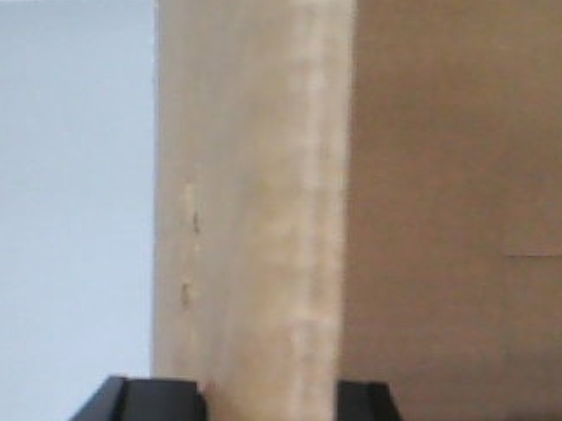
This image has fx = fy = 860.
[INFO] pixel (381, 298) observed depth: 13 in.
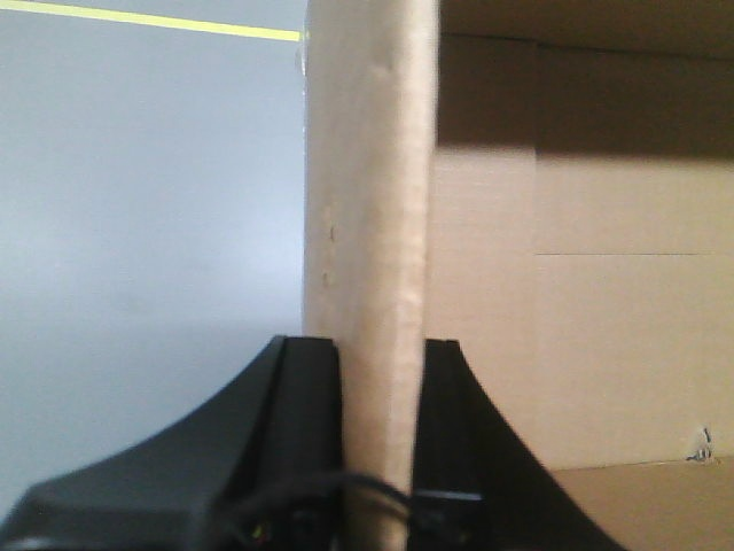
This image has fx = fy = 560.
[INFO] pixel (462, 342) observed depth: 13 in.
